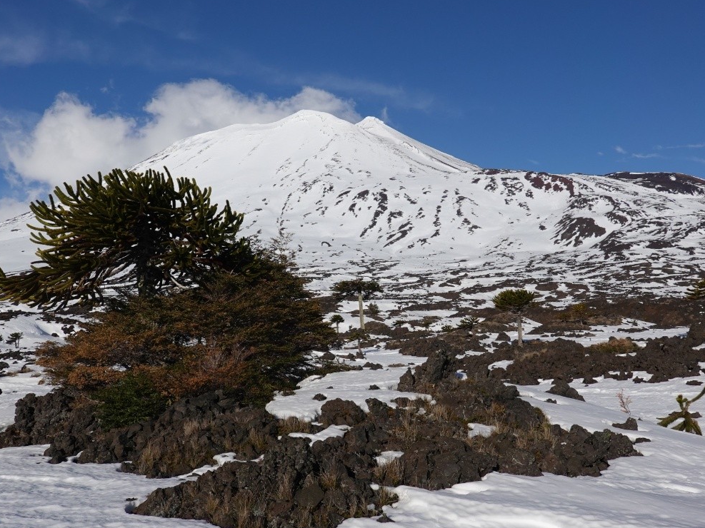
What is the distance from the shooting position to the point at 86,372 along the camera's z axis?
11857mm

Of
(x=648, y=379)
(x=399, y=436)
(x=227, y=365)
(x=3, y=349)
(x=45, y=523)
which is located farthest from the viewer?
(x=3, y=349)

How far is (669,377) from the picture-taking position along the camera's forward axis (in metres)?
19.0

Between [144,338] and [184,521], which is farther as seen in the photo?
[144,338]

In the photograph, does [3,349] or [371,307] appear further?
[371,307]

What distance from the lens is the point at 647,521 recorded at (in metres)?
5.61

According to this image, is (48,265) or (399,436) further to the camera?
(48,265)

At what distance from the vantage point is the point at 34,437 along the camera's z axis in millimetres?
10588

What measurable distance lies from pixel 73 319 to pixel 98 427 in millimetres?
41795

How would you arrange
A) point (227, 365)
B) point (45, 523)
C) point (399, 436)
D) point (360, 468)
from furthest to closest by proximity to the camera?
1. point (227, 365)
2. point (399, 436)
3. point (360, 468)
4. point (45, 523)

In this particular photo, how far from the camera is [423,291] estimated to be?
7599 cm

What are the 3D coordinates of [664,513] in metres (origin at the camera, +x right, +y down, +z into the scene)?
(3.19, 2.56, 5.95)

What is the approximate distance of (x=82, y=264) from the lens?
12.8 metres

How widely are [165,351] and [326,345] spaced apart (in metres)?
4.17

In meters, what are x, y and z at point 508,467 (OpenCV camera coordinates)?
(1.97, 2.60, 7.33)

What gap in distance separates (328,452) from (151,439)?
335cm

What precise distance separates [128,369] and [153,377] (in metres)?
0.89

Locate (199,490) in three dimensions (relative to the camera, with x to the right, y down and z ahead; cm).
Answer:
(-171, 253, 628)

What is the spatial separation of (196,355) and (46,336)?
36841 millimetres

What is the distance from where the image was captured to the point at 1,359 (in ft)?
103

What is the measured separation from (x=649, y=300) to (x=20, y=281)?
50119mm

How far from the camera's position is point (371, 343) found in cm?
3589

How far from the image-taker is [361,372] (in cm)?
1660
